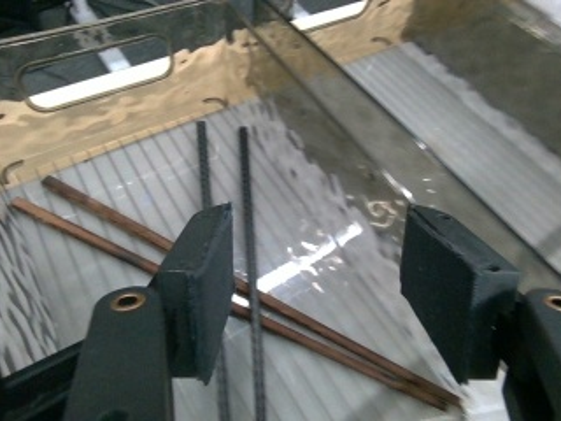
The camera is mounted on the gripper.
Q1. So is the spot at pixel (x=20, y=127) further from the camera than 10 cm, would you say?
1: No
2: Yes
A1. 2

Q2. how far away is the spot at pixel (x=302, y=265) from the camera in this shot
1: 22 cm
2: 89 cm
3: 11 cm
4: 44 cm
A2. 1

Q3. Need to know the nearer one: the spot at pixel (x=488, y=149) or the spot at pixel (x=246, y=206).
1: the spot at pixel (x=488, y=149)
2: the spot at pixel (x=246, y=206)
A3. 2

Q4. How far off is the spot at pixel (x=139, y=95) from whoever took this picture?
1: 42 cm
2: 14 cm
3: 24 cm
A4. 3

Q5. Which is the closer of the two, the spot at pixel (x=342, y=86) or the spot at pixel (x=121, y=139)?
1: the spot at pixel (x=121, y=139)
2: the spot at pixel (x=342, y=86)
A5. 2

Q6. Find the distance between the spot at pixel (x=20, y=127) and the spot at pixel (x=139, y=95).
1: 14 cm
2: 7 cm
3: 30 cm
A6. 2

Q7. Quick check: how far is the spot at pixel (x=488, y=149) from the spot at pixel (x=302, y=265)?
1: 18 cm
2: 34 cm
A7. 1

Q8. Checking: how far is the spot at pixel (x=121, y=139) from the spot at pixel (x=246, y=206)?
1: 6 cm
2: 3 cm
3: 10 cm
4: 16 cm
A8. 3

